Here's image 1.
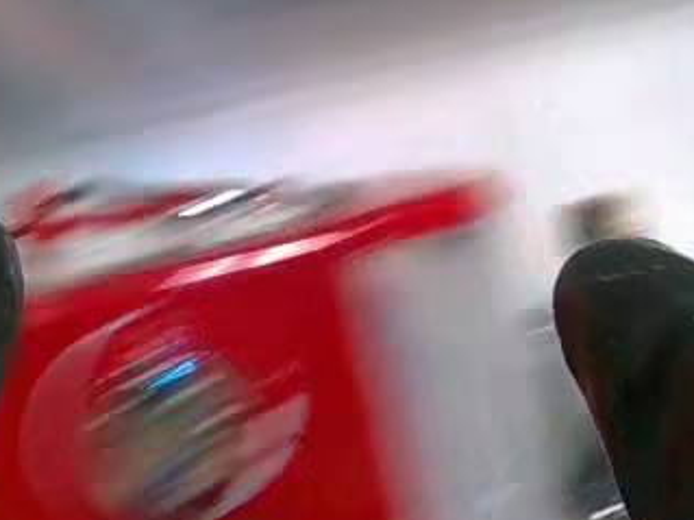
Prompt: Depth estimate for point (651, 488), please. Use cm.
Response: ~8.9 cm.

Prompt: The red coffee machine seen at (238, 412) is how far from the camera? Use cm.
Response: ~28.6 cm.

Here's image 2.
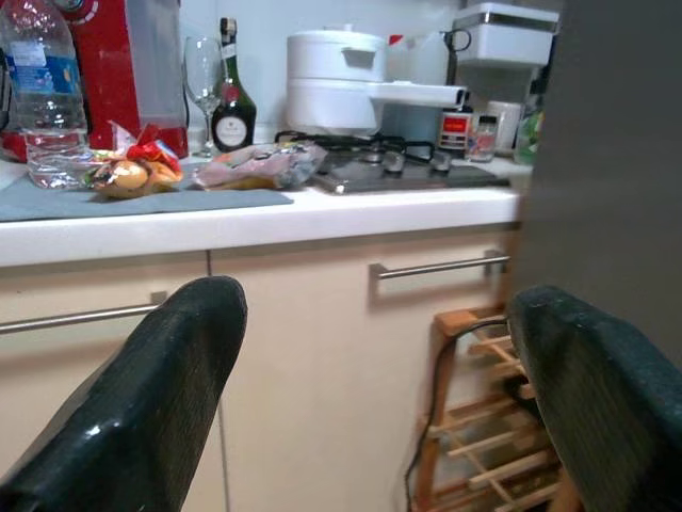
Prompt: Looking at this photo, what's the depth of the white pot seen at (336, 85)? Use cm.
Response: ~67.8 cm.

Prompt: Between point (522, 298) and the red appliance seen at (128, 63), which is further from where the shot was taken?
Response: The red appliance seen at (128, 63).

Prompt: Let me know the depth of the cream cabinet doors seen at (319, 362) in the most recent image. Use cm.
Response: ~54.7 cm.

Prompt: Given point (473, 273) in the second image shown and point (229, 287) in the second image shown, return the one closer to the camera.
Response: Point (229, 287) in the second image shown.

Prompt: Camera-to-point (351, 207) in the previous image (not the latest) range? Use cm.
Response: ~31.4 cm.

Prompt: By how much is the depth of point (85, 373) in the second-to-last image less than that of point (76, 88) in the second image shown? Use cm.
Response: 23.7 cm.

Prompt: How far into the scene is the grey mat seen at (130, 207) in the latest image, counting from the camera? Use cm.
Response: ~40.1 cm.

